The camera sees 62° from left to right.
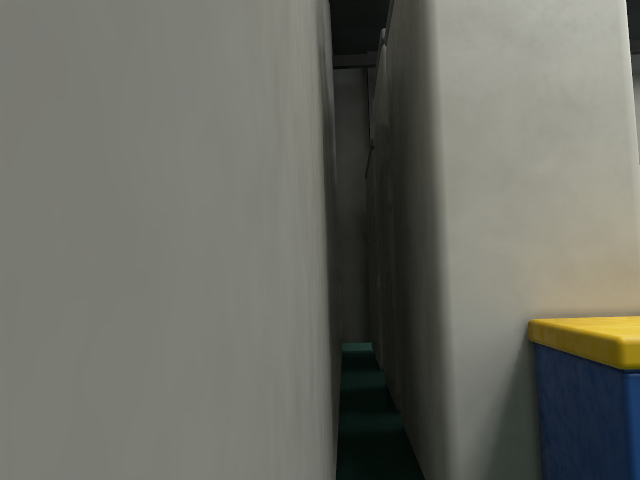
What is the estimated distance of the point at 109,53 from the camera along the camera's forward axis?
0.527ft

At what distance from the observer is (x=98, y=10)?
0.154 meters

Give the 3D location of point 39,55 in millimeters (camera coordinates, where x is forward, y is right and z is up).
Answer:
(123, -65, 43)

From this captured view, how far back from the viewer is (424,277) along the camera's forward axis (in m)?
1.877

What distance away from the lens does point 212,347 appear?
0.889 ft

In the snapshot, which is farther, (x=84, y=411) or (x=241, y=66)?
(x=241, y=66)

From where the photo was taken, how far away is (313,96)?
1431mm

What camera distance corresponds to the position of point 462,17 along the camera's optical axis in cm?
171.7

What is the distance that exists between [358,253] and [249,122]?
684.0cm

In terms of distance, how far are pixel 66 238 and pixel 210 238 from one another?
0.468 feet

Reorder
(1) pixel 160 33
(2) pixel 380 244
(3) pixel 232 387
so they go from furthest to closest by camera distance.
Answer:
(2) pixel 380 244
(3) pixel 232 387
(1) pixel 160 33

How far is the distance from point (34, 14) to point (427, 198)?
5.526 feet

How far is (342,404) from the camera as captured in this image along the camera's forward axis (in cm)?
353.2

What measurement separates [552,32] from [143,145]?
6.002ft

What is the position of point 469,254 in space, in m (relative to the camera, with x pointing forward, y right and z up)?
(1.654, 0.468, -0.045)

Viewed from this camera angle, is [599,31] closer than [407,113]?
Yes

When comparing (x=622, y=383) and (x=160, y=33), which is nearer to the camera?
(x=160, y=33)

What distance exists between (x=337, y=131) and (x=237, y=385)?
7225mm

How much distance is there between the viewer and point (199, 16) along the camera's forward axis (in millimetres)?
268

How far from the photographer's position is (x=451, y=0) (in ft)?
5.654

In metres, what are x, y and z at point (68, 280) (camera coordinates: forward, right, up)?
(0.132, -0.063, -0.010)

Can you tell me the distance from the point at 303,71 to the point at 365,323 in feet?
20.623

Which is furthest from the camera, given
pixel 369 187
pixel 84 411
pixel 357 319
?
pixel 357 319
